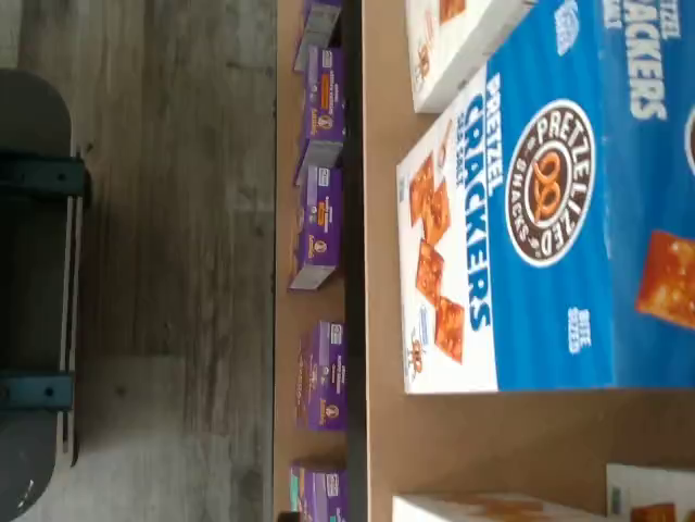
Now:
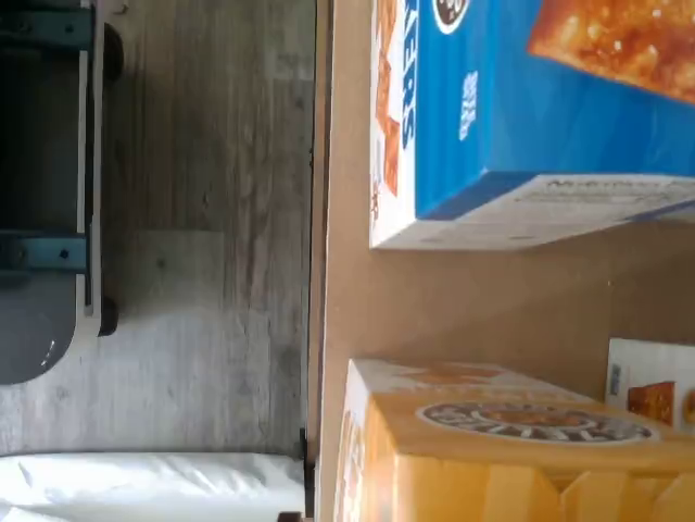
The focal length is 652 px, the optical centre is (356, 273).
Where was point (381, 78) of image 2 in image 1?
[425, 261]
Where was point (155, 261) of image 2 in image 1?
[114, 388]
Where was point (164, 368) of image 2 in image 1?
[121, 500]
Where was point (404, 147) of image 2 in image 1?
[474, 329]
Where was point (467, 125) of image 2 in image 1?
[579, 344]
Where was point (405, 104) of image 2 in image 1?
[473, 297]
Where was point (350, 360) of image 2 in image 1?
[394, 497]
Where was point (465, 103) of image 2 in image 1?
[573, 327]
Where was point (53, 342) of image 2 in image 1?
[32, 481]
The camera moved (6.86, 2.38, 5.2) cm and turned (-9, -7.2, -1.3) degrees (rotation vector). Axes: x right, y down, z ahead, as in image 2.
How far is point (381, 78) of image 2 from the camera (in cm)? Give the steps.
In image 1: (425, 261)
Lens distortion: small
Without the rotation = (425, 261) rotated by (9, 7.2, 1.3) degrees = (513, 158)
Disparity in x = 513 − 381 = 132 px
Pixels from centre = 513 − 356 = 157 px
Depth = (focal length × move right − pixels from centre × move ahead) / disparity = (652 × 6.86 − 157 × 5.2) / 132 = (4472.72 − 816.4) / 132 = 3656.32 / 132 = 27.7 cm
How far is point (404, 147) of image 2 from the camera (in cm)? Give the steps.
In image 1: (474, 329)
Lens distortion: small
Without the rotation = (474, 329) rotated by (9, 7.2, 1.3) degrees = (561, 230)
Disparity in x = 561 − 404 = 157 px
Pixels from centre = 561 − 356 = 205 px
Depth = (focal length × move right − pixels from centre × move ahead) / disparity = (652 × 6.86 − 205 × 5.2) / 157 = (4472.72 − 1066) / 157 = 3406.72 / 157 = 21.7 cm
